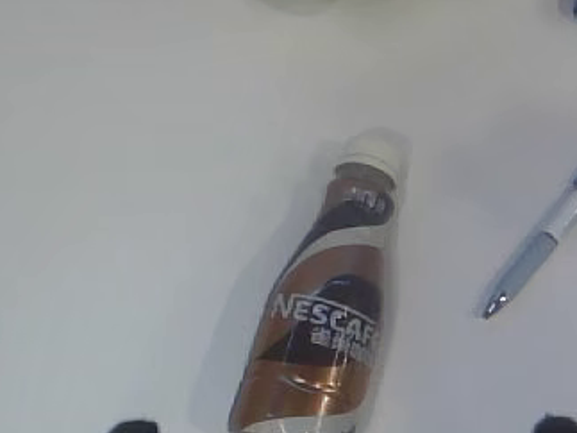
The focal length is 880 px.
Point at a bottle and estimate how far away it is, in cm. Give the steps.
Location: (304, 394)
Endpoints: (278, 280), (385, 314)
Span in the image = sqrt((385 - 278)**2 + (314 - 280)**2) = 112 px
True span ~ 5.3 cm
Distance from the camera = focal length * true span / span in the image = 880 * 5.3 / 112 = 41.6 cm
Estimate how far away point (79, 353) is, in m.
0.448
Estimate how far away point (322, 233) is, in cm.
42.3
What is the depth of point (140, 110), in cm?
48.4
